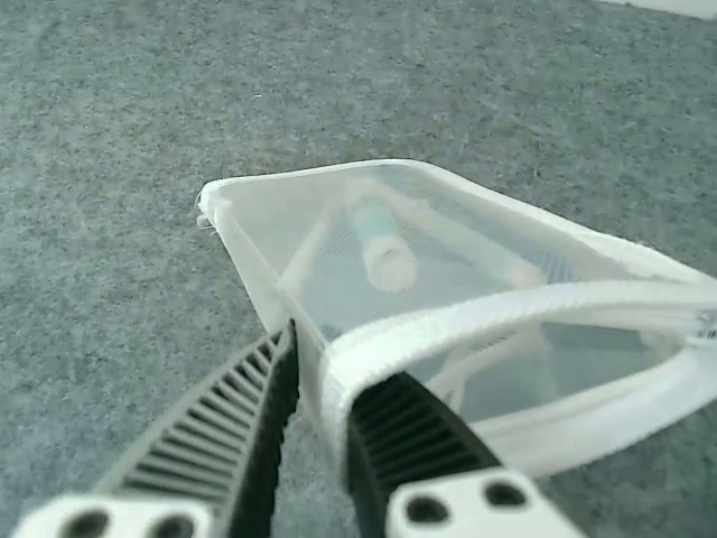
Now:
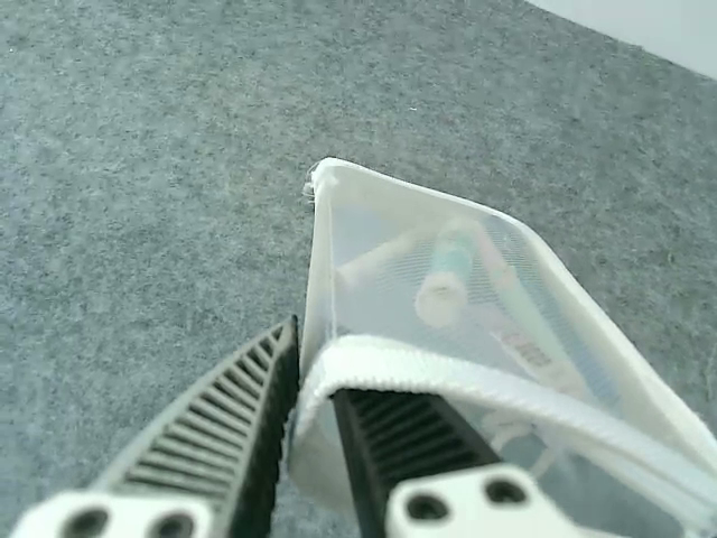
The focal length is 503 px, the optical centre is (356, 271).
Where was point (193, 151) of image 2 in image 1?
[39, 198]
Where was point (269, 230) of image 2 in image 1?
[136, 255]
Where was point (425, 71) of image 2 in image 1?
[262, 55]
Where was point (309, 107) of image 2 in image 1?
[152, 121]
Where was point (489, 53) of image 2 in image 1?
[322, 21]
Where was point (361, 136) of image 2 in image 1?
[211, 136]
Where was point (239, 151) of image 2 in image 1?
[87, 185]
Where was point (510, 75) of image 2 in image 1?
[348, 38]
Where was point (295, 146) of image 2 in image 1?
[145, 164]
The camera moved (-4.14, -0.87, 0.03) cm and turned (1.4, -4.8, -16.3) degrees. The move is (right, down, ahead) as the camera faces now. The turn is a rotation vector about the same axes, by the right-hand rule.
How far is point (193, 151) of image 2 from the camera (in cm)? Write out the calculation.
Same point in image 1: (39, 198)
Lens distortion: small
Corrected for the turn = (39, 198) rotated by (-1.4, 4.8, 16.3) degrees = (125, 137)
Parallax in x = 125 - 193 = -68 px
Pixels from centre = 125 - 356 = -231 px
Depth = (focal length × move right - pixels from centre × move ahead) / parallax = (503 × (-4.14) - (-231) × 0.03) / (-68) = (-2082.42 - (-6.93)) / (-68) = -2075.49 / (-68) = 30.5 cm
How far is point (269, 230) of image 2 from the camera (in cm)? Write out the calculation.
Same point in image 1: (136, 255)
Lens distortion: small
Corrected for the turn = (136, 255) rotated by (-1.4, 4.8, 16.3) degrees = (195, 214)
Parallax in x = 195 - 269 = -74 px
Pixels from centre = 195 - 356 = -161 px
Depth = (focal length × move right - pixels from centre × move ahead) / parallax = (503 × (-4.14) - (-161) × 0.03) / (-74) = (-2082.42 - (-4.83)) / (-74) = -2077.59 / (-74) = 28.1 cm
